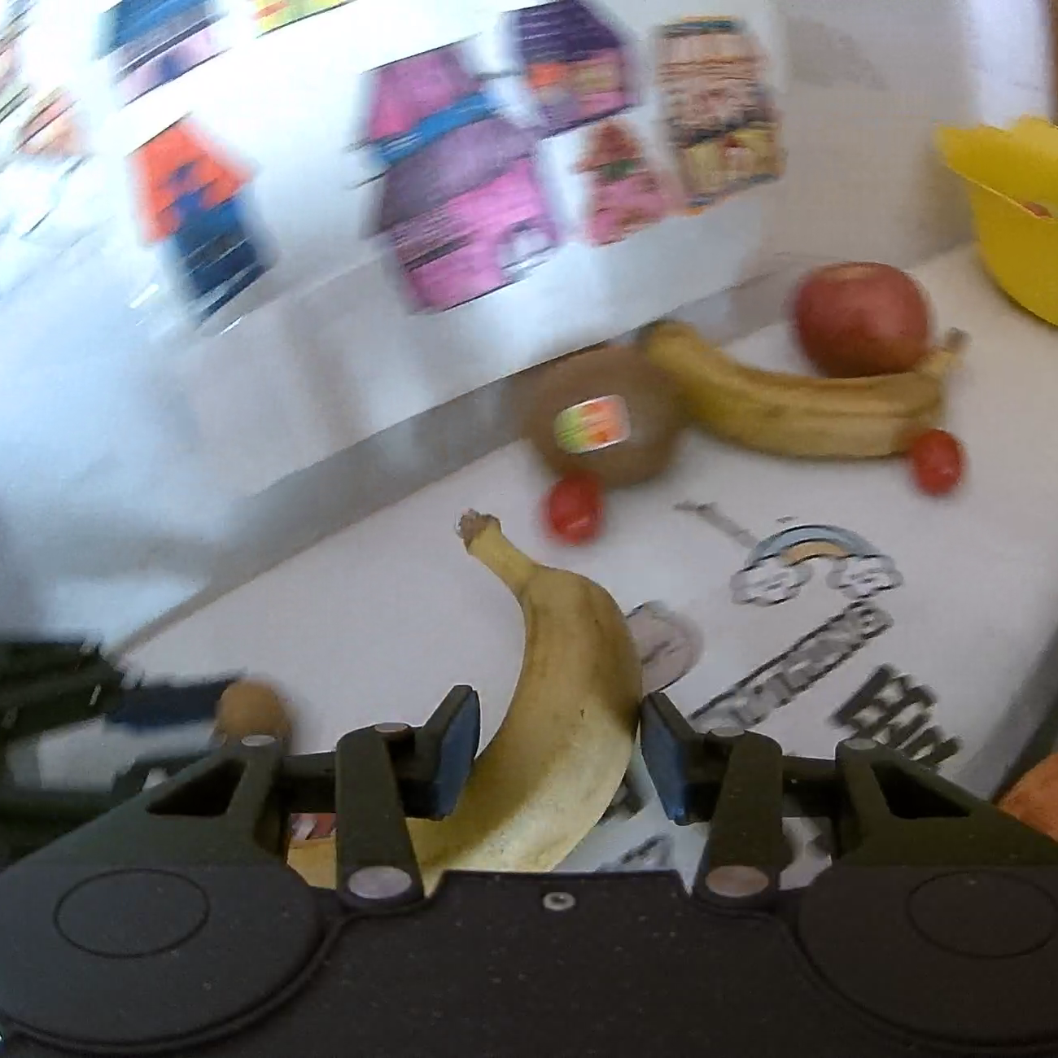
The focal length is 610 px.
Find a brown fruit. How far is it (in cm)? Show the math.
Position in the image: (604, 413)
Edges: (530, 397), (681, 429)
Size in pixels = sqrt((681 - 530)**2 + (429 - 397)**2) = 154 px
True size ~ 6.3 cm
Distance from the camera = focal length * true size / size in pixels = 610 * 6.3 / 154 = 25.0 cm
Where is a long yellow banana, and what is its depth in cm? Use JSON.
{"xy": [776, 413], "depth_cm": 23.5}
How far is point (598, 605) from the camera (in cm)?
14.7
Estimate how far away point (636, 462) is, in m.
0.230
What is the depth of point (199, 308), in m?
0.194
